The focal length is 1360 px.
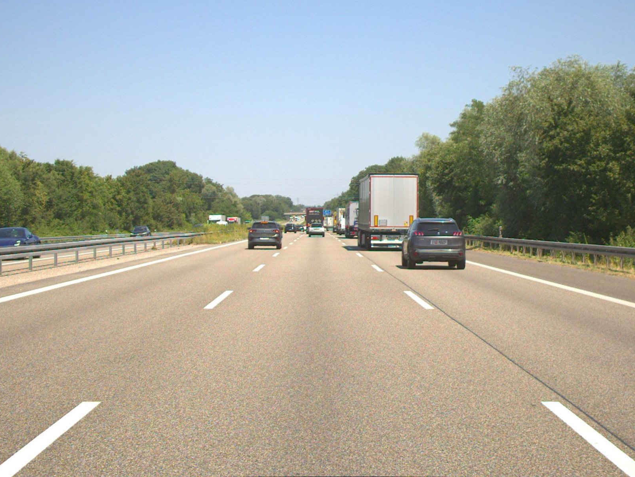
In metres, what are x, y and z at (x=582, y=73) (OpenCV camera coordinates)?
(14.23, -8.77, 72.75)

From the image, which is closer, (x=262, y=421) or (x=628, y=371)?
(x=262, y=421)

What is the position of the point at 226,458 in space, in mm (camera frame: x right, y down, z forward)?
(-587, 1398, 8719)

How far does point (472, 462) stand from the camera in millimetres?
8628

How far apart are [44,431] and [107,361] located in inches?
185

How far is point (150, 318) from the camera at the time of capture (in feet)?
66.3

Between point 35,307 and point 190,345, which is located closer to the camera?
point 190,345

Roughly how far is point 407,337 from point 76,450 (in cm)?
914

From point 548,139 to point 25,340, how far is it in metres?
55.5

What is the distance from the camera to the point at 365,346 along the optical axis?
53.8 feet

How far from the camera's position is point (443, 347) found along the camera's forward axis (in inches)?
642

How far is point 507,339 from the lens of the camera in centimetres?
1747

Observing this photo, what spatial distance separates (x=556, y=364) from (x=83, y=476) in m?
7.47

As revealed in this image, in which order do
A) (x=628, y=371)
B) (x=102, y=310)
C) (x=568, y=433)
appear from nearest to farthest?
1. (x=568, y=433)
2. (x=628, y=371)
3. (x=102, y=310)

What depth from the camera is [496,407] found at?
36.7ft

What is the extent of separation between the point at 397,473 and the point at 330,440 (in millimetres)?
1445

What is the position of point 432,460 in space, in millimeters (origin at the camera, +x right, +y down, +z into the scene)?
(735, 1405, 8663)

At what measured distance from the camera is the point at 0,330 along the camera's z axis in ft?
59.6

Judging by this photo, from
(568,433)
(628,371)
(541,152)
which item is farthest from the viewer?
(541,152)

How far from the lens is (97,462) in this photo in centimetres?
856

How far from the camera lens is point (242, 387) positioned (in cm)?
1239

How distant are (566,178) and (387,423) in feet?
188
